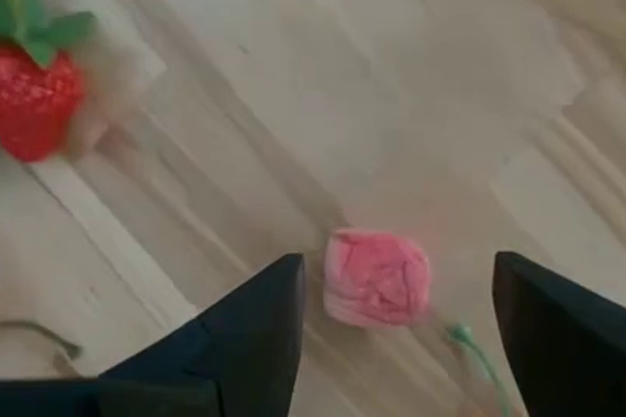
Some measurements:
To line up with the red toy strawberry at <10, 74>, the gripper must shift left.
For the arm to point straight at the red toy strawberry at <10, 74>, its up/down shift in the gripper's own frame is 3.8 cm up.
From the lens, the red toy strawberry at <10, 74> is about 13.2 cm away.
